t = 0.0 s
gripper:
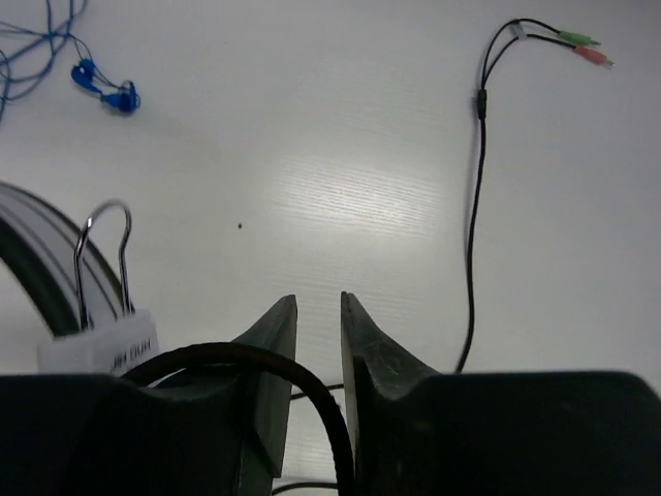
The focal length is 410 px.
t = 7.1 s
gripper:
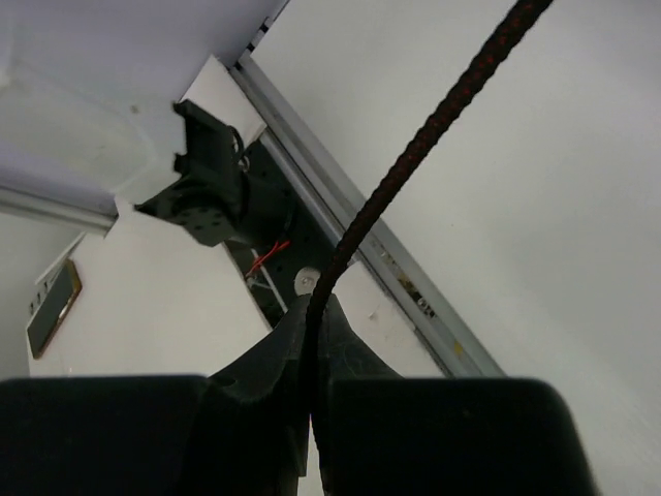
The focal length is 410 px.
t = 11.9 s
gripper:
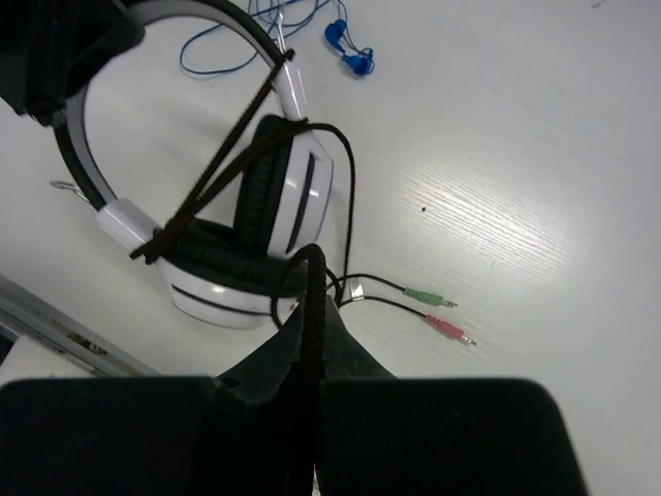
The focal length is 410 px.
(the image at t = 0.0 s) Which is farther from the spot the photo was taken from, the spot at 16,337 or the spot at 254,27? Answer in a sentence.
Comparing the spot at 254,27 and the spot at 16,337, the more distant object is the spot at 254,27.
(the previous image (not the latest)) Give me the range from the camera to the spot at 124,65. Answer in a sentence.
Measured from the camera, the spot at 124,65 is 502 mm away.
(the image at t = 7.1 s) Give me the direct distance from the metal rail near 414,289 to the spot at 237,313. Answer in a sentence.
Measured point to point, the metal rail near 414,289 and the spot at 237,313 are 199 mm apart.
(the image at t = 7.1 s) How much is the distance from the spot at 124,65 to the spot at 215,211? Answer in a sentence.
The estimated distance from the spot at 215,211 to the spot at 124,65 is 329 mm.
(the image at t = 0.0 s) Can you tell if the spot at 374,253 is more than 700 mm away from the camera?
Nope
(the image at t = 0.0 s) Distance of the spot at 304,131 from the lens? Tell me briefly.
The spot at 304,131 sits 382 mm from the camera.
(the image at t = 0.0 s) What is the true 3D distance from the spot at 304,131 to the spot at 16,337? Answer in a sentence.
The spot at 16,337 lies at a distance from the spot at 304,131 of about 301 mm.
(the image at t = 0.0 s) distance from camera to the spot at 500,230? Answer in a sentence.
The camera sees the spot at 500,230 at a depth of 400 mm.
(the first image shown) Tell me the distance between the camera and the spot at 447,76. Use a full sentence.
The camera's distance to the spot at 447,76 comes out to 408 mm.
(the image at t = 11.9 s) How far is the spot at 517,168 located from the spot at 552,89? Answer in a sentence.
The straight-line distance between the spot at 517,168 and the spot at 552,89 is 83 mm.
